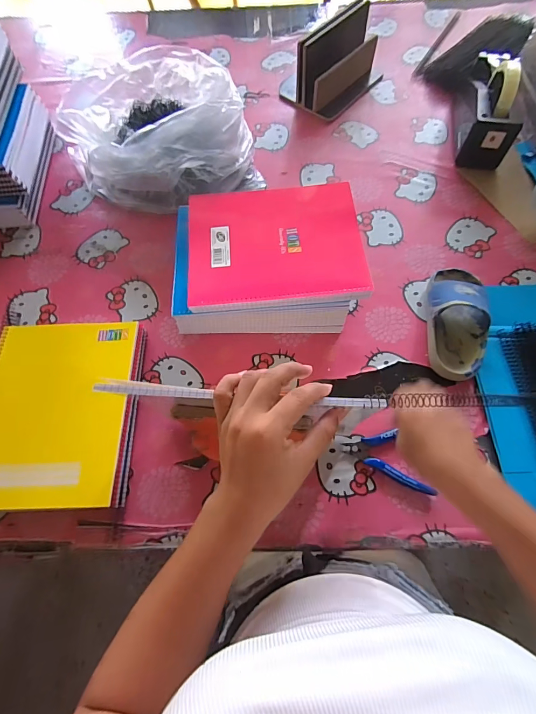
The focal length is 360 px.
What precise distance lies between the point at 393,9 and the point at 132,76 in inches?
28.23

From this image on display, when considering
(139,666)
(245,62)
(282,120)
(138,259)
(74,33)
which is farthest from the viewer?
(74,33)

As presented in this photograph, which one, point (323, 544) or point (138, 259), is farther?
point (138, 259)

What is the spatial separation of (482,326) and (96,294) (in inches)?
23.65

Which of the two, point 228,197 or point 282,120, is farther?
point 282,120

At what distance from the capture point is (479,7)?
833 millimetres

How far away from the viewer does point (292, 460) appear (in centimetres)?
27.8

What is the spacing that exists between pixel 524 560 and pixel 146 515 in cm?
40.7

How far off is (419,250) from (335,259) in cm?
19.4

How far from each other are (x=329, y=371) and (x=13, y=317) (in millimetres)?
508

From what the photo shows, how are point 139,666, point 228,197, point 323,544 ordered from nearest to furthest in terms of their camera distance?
point 139,666
point 323,544
point 228,197

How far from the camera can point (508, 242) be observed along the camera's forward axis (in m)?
0.593

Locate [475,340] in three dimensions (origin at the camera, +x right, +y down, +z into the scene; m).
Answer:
(0.300, -0.024, 0.512)

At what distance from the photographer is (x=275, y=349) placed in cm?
54.5

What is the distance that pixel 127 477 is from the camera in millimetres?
483

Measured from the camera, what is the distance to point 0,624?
4.472 feet

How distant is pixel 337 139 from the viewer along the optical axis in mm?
706

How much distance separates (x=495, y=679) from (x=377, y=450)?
0.294m

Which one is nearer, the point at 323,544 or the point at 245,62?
the point at 323,544

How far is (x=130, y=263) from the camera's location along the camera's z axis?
2.037 ft

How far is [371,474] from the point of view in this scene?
18.54 inches

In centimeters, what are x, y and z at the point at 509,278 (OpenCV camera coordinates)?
(39.3, -12.8, 57.3)

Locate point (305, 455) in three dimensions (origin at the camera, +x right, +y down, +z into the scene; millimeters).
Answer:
(30, 77, 285)
